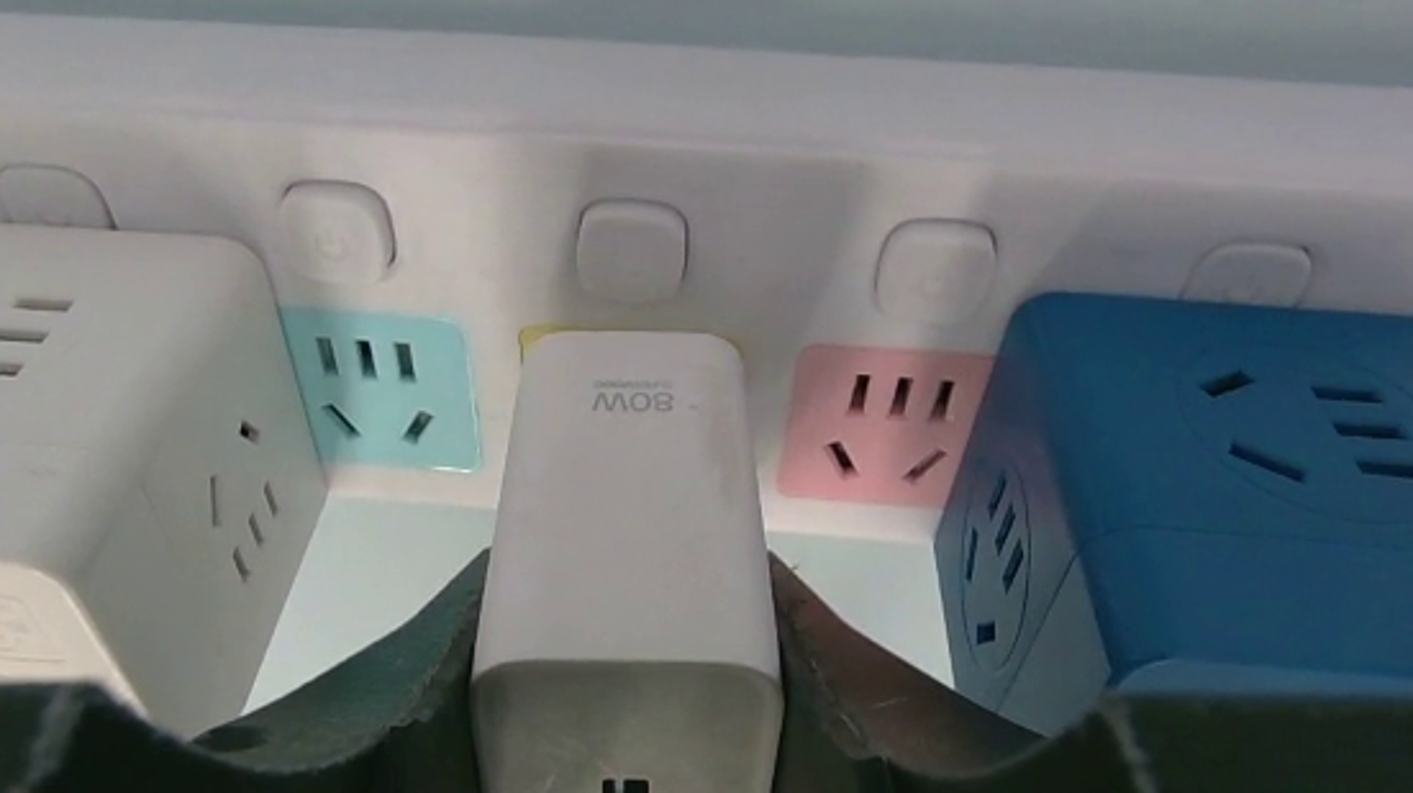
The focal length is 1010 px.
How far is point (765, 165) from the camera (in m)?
0.122
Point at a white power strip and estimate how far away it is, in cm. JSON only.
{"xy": [780, 168], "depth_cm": 12.3}
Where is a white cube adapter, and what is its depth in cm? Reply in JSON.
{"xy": [32, 450], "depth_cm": 10.4}
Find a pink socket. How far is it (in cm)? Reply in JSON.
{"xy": [888, 419], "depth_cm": 14.7}
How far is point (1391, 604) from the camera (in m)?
0.095
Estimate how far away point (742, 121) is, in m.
0.123
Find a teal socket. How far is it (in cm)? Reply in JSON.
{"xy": [383, 391], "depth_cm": 15.1}
